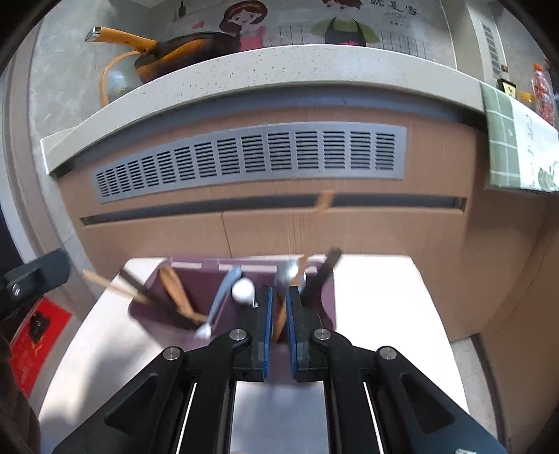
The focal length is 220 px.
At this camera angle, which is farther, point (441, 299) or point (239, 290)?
point (441, 299)

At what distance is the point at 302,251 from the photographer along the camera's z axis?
36.8 cm

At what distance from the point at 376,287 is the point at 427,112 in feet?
0.911

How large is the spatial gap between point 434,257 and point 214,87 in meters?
0.467

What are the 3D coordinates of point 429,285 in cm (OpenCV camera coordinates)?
(33.2, 10.7, 37.8)

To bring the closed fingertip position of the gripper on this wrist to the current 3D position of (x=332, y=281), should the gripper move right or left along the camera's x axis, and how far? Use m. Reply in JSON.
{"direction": "right", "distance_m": 0.046}

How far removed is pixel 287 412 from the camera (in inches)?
6.39

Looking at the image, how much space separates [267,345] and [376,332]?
8.48 inches

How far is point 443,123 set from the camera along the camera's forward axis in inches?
8.61

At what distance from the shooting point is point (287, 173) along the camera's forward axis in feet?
0.973

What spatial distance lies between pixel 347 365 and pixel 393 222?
313mm

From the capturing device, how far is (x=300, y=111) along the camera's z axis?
0.819ft

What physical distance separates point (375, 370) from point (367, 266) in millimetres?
293

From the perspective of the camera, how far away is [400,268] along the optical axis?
0.320 m

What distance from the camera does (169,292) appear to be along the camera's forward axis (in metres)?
0.210

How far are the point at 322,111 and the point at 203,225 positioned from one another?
267mm

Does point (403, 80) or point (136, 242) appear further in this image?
point (136, 242)

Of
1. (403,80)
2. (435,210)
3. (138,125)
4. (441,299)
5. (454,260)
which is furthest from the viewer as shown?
(441,299)

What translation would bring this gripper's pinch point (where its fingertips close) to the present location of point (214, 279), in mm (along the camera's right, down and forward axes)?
(-66, 7, 80)

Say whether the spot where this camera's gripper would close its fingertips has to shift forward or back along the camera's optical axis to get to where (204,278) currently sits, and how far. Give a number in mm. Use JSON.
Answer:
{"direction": "forward", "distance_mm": 82}

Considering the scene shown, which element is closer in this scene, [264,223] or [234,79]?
[234,79]

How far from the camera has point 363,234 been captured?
13.25 inches

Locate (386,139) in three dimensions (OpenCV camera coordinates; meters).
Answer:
(0.152, -0.137, 0.251)

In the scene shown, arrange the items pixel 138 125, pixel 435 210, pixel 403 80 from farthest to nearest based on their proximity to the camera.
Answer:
pixel 435 210, pixel 138 125, pixel 403 80

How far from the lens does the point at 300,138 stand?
0.269 m

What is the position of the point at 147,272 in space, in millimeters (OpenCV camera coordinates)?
(-265, 71, 374)

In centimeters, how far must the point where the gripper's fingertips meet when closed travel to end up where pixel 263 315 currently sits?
3.7
